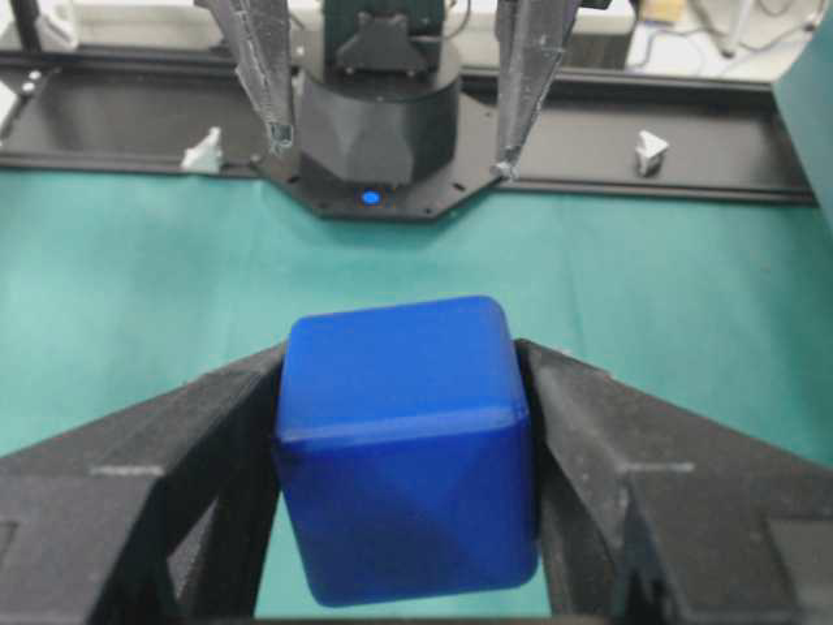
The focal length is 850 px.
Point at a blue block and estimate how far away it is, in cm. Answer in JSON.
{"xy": [404, 445], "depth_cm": 12.9}
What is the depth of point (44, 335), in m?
0.536
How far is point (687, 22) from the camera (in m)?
2.407
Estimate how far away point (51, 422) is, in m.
0.495
